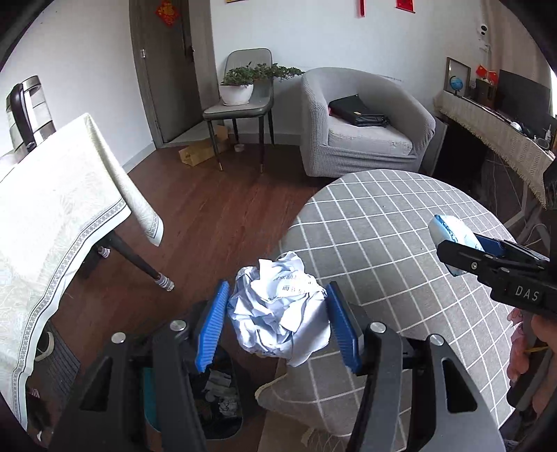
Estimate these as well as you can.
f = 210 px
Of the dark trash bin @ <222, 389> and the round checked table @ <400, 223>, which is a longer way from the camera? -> The more distant is the dark trash bin.
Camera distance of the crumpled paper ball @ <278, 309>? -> That's 9.9 cm.
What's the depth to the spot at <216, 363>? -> The spot at <216, 363> sits about 54.4 cm away.
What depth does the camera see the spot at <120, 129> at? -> I'd estimate 139.8 cm.
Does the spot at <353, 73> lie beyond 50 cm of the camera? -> Yes
